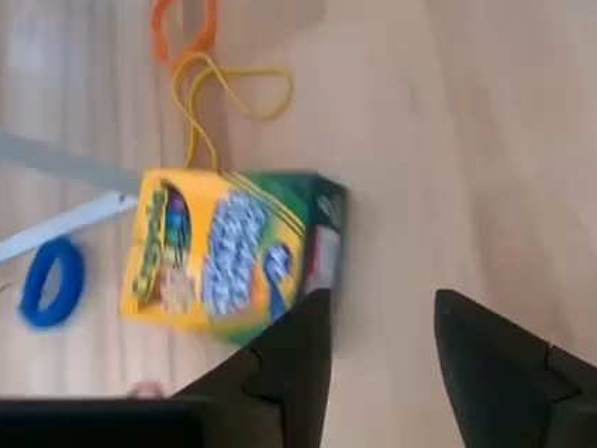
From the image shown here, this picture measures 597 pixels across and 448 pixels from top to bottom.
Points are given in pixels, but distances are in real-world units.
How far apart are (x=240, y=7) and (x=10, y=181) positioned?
0.750 ft

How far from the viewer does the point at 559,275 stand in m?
0.141

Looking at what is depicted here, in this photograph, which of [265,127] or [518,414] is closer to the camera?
[518,414]

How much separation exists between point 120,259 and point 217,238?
111 millimetres

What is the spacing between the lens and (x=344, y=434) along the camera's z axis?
174 mm

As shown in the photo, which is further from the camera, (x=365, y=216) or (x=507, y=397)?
(x=365, y=216)

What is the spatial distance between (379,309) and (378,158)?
61 millimetres

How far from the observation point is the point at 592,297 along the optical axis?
13.4 centimetres

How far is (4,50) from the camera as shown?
0.404 m

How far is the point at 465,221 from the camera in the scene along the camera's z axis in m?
0.162

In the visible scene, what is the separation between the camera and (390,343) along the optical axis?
0.556 feet

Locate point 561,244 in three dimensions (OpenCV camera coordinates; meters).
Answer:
(0.087, 0.007, 0.142)

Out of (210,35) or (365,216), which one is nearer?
(365,216)

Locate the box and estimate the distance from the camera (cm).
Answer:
[228, 251], 18.1 cm

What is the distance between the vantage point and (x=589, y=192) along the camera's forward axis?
14.0 centimetres

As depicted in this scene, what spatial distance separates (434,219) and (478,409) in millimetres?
99

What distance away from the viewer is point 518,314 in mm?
146

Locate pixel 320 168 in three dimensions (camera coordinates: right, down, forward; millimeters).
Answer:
(10, -24, 202)
